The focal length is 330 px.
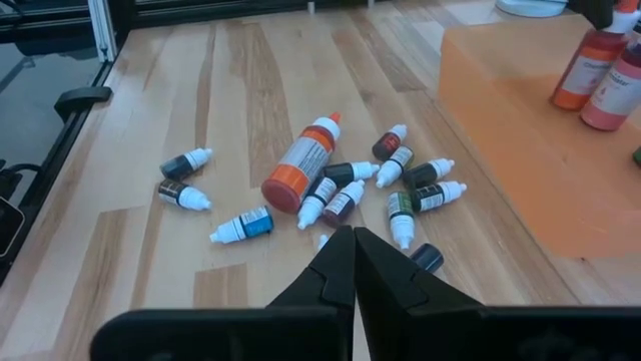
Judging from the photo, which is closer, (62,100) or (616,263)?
(616,263)

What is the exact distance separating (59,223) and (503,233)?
36.5 centimetres

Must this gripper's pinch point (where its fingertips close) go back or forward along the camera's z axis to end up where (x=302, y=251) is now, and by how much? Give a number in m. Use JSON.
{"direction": "forward", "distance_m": 0.139}

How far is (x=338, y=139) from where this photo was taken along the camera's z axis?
33.4cm

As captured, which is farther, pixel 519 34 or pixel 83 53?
pixel 83 53

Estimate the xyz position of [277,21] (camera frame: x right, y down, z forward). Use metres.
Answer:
(-0.073, -0.270, 0.546)

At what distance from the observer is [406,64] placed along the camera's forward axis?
0.430 metres

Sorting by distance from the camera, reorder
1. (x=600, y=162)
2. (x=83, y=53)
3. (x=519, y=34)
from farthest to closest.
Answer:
(x=83, y=53)
(x=519, y=34)
(x=600, y=162)

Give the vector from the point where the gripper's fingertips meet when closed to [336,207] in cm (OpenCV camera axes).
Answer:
(0.1, 0.1, 14.5)

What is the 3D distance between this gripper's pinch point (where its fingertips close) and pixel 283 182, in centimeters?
15.1

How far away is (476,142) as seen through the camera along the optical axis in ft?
1.056

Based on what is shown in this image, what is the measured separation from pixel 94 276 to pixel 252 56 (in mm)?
342

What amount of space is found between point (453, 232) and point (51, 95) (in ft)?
1.642

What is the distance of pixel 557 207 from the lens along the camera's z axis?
25.7 centimetres

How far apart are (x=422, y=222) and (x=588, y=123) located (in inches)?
8.86

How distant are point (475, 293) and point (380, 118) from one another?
201mm

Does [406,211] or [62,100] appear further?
[62,100]

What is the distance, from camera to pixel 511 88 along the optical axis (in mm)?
383

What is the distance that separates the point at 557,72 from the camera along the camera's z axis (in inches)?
15.85

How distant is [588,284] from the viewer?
221 millimetres

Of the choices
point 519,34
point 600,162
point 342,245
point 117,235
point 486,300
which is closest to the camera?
point 342,245

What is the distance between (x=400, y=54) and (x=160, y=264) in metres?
0.391

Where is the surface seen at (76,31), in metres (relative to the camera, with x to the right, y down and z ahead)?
(-0.407, -0.250, 0.536)

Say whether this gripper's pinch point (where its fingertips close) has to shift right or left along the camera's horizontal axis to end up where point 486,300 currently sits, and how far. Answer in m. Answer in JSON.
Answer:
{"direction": "right", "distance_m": 0.100}

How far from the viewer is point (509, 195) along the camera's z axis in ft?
0.906

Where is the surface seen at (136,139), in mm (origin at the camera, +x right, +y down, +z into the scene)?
(-197, -45, 346)

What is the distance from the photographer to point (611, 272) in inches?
8.92
